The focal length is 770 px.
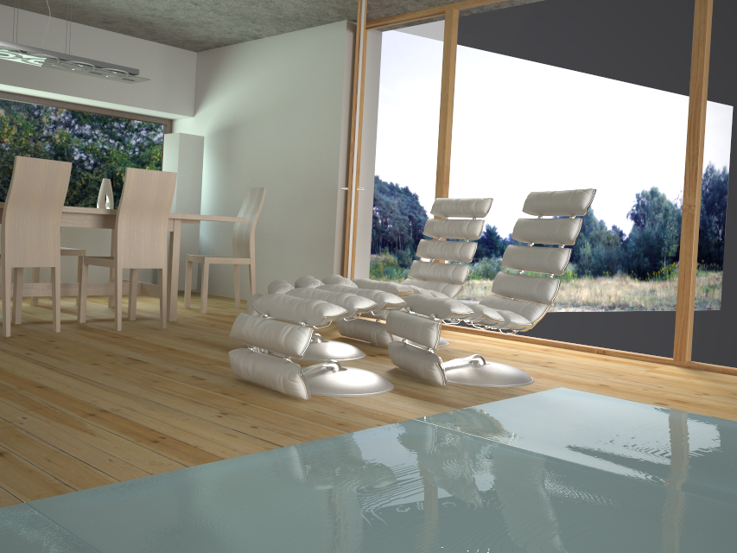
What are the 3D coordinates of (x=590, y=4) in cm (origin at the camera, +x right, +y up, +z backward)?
(145, 178, -494)

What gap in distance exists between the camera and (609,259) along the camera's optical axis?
487cm

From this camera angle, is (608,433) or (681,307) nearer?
(608,433)

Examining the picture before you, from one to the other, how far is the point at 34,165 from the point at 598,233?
345 centimetres

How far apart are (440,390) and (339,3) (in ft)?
11.7

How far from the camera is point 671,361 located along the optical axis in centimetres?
458

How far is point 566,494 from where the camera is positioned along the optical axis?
2.13 m

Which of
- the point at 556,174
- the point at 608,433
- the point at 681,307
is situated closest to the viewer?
the point at 608,433

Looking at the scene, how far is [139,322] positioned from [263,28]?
2.98m

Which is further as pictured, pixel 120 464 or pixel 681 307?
pixel 681 307

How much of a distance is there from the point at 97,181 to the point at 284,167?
2083 millimetres

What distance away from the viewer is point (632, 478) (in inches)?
91.0

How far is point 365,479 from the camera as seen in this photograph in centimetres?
216

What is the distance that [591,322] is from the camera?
4958 millimetres

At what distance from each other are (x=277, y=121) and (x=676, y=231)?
12.2 feet

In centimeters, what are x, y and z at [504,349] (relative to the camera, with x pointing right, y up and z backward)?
(86, -46, -488)

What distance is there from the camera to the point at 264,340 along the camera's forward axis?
3200 millimetres

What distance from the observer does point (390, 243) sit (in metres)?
21.7

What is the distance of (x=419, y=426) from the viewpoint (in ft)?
9.17

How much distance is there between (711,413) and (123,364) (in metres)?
2.67

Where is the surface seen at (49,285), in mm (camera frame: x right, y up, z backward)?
(-2181, -61, -5253)

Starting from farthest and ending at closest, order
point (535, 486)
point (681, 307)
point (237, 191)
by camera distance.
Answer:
point (237, 191), point (681, 307), point (535, 486)

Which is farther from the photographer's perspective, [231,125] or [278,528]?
[231,125]
